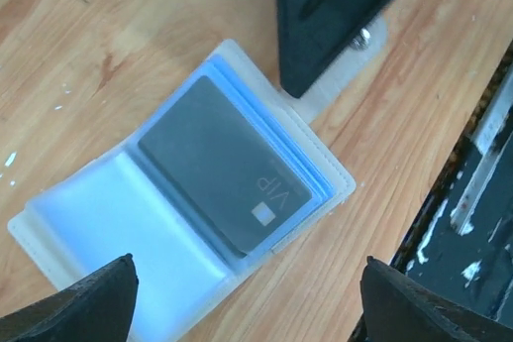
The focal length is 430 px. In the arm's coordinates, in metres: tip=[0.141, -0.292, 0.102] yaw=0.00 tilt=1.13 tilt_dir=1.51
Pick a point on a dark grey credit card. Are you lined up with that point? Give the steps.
Dark grey credit card: at (223, 168)
Where the gripper would land, going straight down: (227, 286)
Gap right in the picture ~ -0.006 m
Gap up in the picture ~ 0.059 m
Picture right, in the arm's axes = (cos(yaw), sin(yaw)) = (cos(0.00), sin(0.00)) = (1.000, 0.000)
Picture up, in the arm's axes = (-sin(yaw), cos(yaw)) = (0.000, 1.000)
Move = gap right * picture right + gap up * picture up = -0.006 * (1.000, 0.000) + 0.059 * (0.000, 1.000) = (-0.006, 0.059) m
Goal = tip + move = (0.141, -0.292) + (-0.006, 0.059) = (0.135, -0.233) m
Distance to move = sqrt((-0.006)**2 + 0.059**2) = 0.059 m
Lined up (within 0.02 m)? 0.059 >= 0.02, so no
